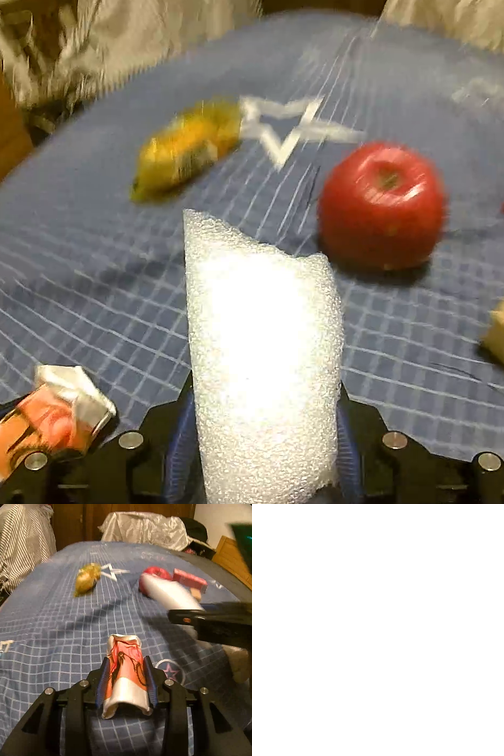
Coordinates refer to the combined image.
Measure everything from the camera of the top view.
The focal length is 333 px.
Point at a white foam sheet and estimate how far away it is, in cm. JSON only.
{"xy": [264, 357], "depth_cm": 11.1}
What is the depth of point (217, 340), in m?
0.112
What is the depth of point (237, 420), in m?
0.101
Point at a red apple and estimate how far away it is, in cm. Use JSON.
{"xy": [382, 206], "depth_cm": 16.9}
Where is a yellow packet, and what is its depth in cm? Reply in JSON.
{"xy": [188, 147], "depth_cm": 25.1}
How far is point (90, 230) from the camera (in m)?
0.239
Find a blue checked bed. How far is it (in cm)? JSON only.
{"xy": [103, 276], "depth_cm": 20.9}
